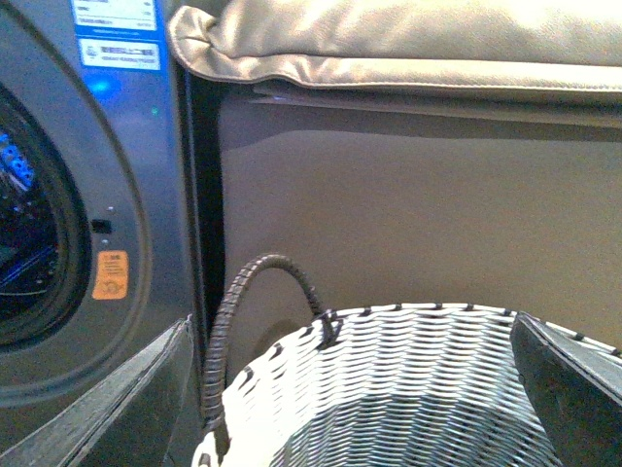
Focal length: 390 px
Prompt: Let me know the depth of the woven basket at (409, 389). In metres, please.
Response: around 0.429 m

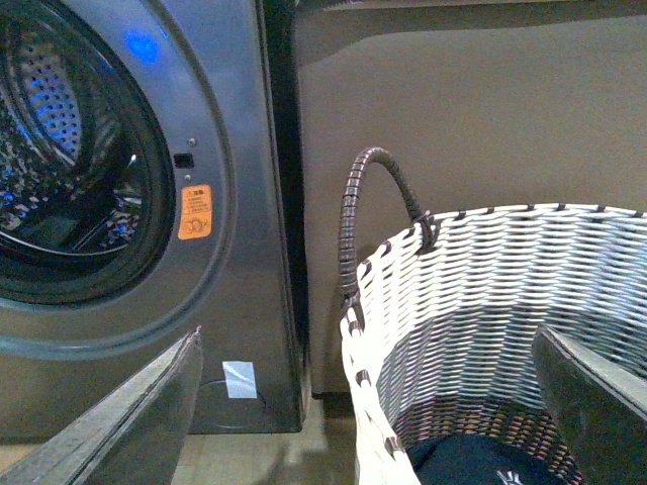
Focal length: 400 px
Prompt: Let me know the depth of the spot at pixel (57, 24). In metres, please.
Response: around 0.345 m

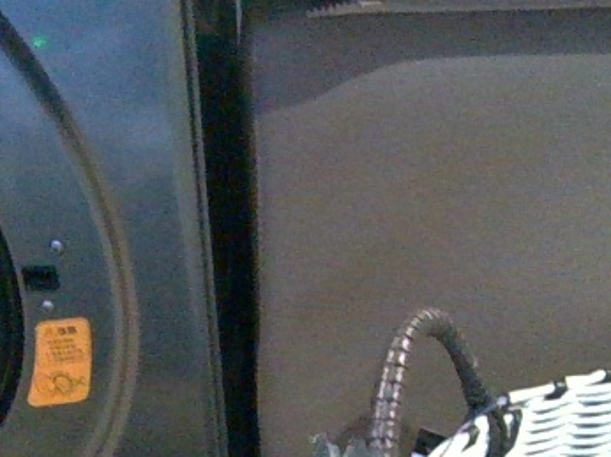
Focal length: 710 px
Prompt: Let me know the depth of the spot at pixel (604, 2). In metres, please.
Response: around 0.339 m

